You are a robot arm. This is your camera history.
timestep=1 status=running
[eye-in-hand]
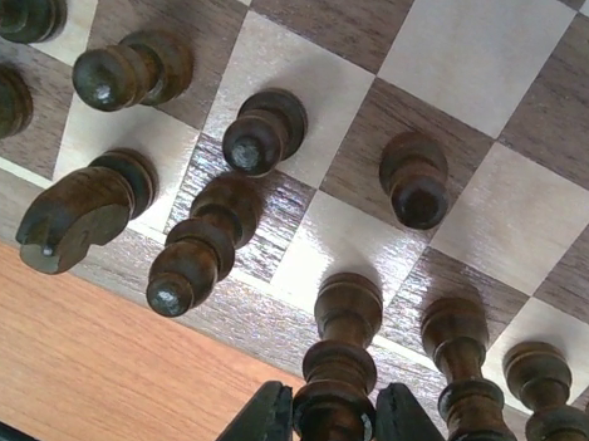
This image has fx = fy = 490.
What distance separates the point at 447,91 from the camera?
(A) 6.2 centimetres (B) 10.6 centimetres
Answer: (B)
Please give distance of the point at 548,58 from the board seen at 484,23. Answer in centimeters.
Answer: 1.6 centimetres
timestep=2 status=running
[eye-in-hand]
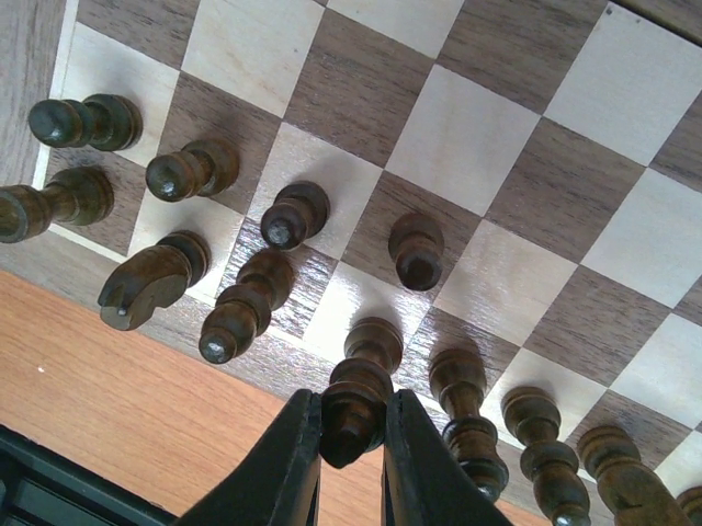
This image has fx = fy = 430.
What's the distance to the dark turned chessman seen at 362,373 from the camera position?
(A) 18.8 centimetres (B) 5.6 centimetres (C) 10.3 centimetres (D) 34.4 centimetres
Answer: (C)
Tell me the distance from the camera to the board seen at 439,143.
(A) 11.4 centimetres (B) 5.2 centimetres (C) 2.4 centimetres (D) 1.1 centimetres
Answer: (A)
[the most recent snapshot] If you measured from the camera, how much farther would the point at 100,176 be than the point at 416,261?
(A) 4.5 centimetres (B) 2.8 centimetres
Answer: (B)
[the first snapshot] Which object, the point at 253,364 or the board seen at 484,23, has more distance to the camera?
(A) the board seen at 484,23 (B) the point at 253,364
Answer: (B)
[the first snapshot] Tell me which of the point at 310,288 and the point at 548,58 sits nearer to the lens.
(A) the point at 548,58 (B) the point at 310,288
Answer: (A)
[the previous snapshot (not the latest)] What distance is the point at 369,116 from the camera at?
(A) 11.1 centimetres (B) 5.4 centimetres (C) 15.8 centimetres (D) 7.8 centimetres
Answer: (A)
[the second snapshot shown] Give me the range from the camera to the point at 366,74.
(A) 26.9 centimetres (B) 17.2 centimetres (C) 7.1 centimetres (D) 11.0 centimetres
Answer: (D)
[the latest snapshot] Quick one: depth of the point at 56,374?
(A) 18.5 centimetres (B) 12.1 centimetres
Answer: (A)
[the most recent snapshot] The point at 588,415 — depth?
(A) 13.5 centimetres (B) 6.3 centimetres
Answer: (A)
